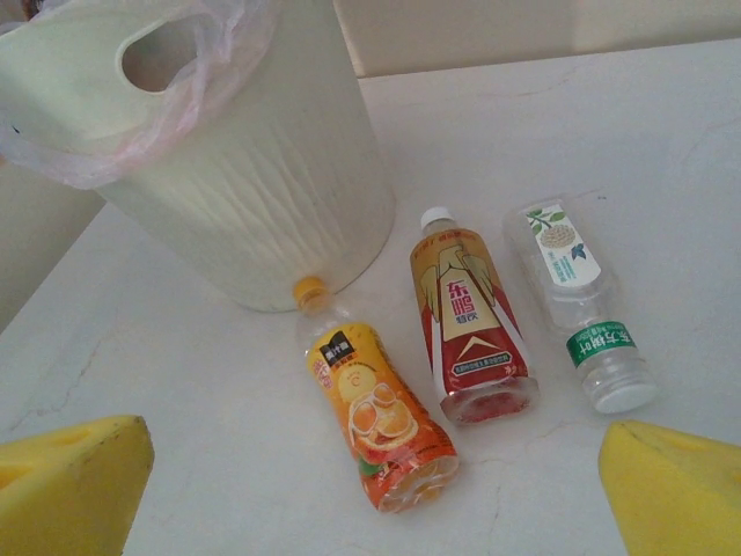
**Question:** Compared with the orange juice bottle near (x=376, y=417), does the red-labelled bottle near (x=470, y=320) have more room between it and the photo's top edge?
**Answer:** No.

**Question:** If this image were a map with north pointing down, which of the red-labelled bottle near (x=470, y=320) or the orange juice bottle near (x=376, y=417) would lie further north?
**Answer:** The orange juice bottle.

